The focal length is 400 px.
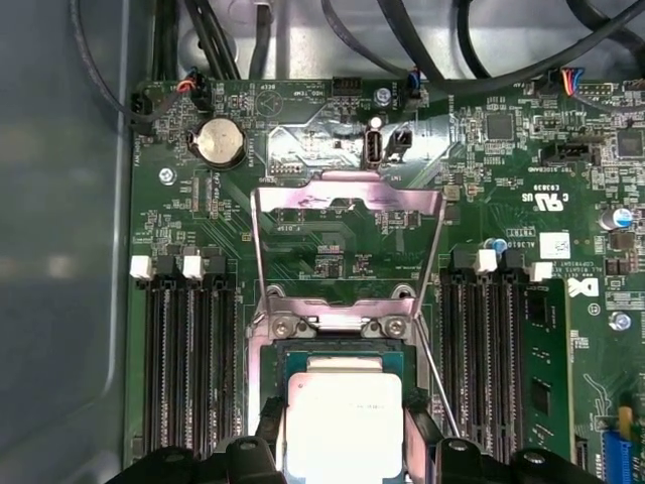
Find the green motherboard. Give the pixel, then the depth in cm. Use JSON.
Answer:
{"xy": [332, 273], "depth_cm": 17.3}

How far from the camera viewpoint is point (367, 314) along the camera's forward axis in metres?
0.168

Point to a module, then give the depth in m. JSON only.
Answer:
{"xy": [543, 353], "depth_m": 0.151}

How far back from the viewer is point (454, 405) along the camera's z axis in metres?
0.167

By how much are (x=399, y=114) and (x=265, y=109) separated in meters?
0.060

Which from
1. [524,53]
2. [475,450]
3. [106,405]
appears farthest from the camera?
[524,53]

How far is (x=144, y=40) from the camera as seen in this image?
0.191m

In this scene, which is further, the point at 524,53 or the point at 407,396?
the point at 524,53

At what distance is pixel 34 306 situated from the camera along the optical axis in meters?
0.120

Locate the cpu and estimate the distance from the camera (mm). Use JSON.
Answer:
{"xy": [343, 417], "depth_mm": 147}

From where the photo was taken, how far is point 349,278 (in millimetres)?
173

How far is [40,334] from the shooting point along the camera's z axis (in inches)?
4.82

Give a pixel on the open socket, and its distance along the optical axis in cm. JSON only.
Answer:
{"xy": [343, 351], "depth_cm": 15.8}

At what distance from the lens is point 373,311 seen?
168 mm

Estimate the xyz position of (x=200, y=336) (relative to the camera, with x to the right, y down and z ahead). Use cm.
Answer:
(-5.1, 3.8, 16.9)

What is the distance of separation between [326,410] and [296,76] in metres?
0.152

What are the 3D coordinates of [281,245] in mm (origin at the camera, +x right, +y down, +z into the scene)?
(-17, -1, 174)

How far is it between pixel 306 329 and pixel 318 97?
10.2 centimetres

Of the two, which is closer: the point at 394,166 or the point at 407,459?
the point at 407,459

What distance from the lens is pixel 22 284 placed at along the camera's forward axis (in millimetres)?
115

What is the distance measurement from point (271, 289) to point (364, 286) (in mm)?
40
